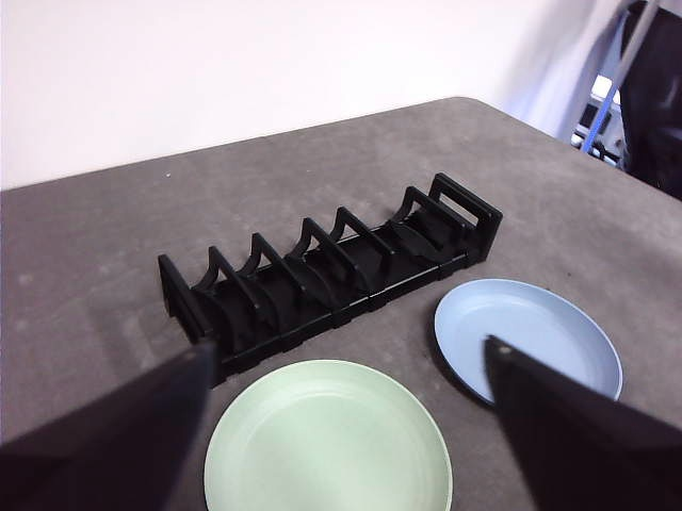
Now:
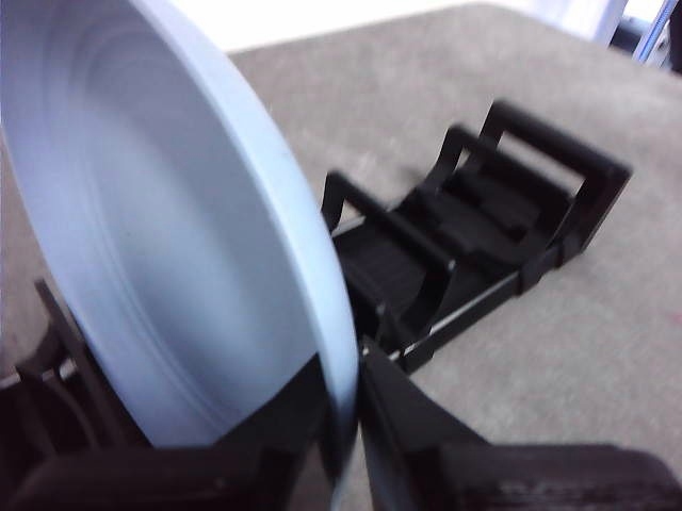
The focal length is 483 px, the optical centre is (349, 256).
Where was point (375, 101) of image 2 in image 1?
[374, 168]
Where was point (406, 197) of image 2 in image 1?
[383, 225]
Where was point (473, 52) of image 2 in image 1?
[445, 136]
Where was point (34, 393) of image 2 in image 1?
[201, 297]
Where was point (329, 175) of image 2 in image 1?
[339, 209]
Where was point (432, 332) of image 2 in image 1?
[386, 289]
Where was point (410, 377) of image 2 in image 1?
[374, 312]
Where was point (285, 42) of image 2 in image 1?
[318, 126]
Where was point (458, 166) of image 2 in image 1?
[414, 210]
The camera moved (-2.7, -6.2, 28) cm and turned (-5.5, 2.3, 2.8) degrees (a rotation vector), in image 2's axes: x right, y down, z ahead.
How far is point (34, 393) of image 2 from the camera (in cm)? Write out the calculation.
In image 1: (201, 297)
Lens distortion: small
Corrected for the turn = (201, 297) rotated by (5.5, -2.3, -2.8) degrees = (181, 258)
Parallax in x = 181 - 34 = 147 px
Pixels from centre = 181 - 349 = -168 px
Depth = (focal length * move right - pixels from centre * move ahead) / parallax = (483 * (-2.7) - (-168) * 28) / 147 = (-1304.1 - (-4704)) / 147 = 3399.9 / 147 = 23.1 cm
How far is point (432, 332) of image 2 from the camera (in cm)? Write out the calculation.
In image 1: (386, 289)
Lens distortion: small
Corrected for the turn = (386, 289) rotated by (5.5, -2.3, -2.8) degrees = (367, 241)
Parallax in y = 241 - 332 = -91 px
Pixels from centre = 241 - 256 = -15 px
Depth = (focal length * move down - pixels from centre * move ahead) / parallax = (483 * (-6.2) - (-15) * 28) / (-91) = (-2994.6 - (-420)) / (-91) = -2574.6 / (-91) = 28.3 cm
